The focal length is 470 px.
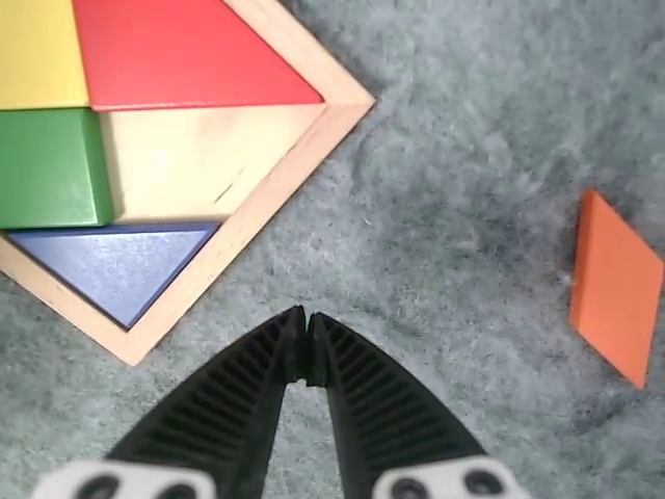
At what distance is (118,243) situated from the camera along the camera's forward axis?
0.490ft

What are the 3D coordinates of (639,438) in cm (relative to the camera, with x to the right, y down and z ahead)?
(11.2, 7.1, 17.8)

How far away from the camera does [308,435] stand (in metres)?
0.18

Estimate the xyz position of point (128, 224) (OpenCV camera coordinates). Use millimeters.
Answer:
(-71, -9, 155)

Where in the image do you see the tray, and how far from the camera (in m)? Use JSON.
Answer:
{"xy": [253, 207], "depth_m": 0.147}

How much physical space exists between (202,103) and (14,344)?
114 millimetres

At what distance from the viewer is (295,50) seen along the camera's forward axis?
134mm

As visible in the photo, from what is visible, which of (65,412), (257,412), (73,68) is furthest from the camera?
(65,412)

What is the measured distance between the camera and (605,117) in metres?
0.14

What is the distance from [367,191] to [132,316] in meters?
0.09

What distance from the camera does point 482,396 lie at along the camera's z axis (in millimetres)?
174

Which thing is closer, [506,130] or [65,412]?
[506,130]

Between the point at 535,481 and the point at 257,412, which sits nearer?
the point at 257,412

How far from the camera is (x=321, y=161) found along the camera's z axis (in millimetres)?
145

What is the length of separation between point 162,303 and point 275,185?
55mm

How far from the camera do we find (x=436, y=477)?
0.244ft

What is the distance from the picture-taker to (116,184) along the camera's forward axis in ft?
0.50

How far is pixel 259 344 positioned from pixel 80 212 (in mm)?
76
